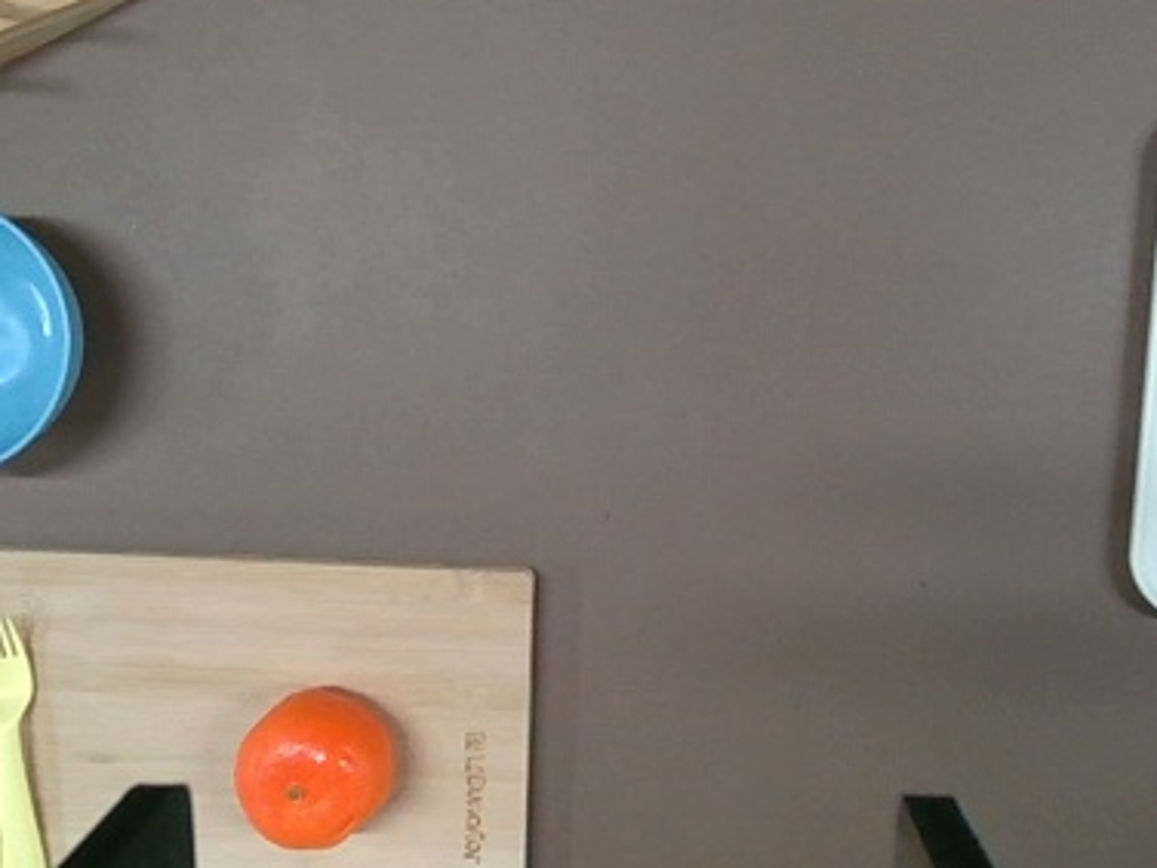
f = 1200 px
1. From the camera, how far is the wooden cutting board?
61.4 centimetres
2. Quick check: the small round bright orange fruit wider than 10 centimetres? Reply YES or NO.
NO
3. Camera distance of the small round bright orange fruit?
55.9 centimetres
